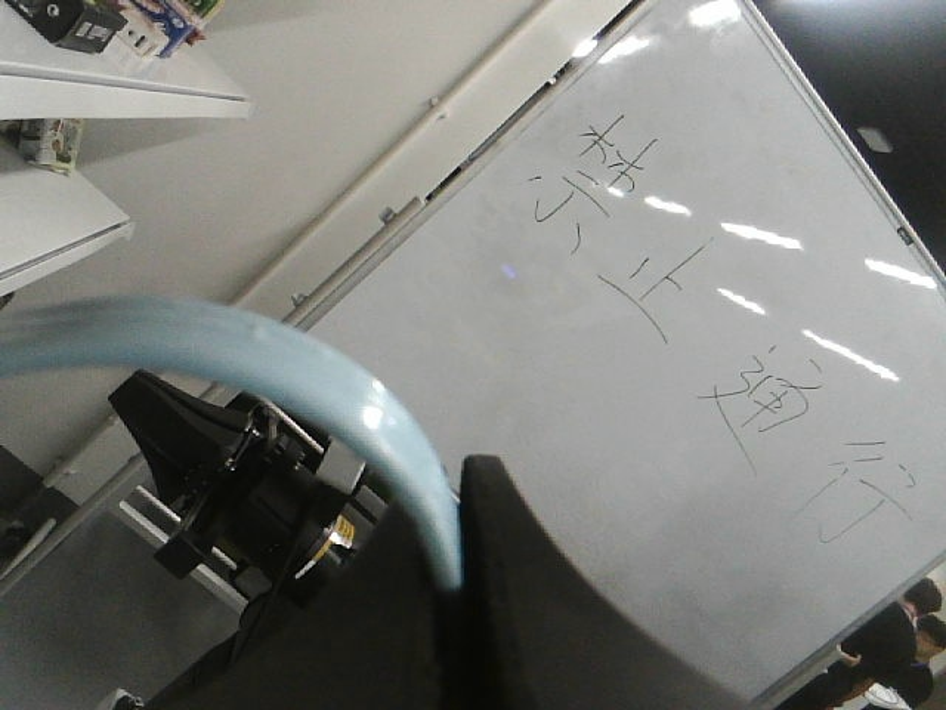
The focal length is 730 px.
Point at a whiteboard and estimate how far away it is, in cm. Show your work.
Pixel: (665, 296)
Edges: (507, 148), (918, 575)
Size in the image = sqrt((918 - 507)^2 + (575 - 148)^2) = 593 px
True size: about 101.5 cm
Depth = focal length * true size / size in the image = 730 * 101.5 / 593 = 124.9 cm
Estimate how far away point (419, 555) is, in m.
0.084
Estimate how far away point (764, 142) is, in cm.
112.8
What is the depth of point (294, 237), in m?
1.444
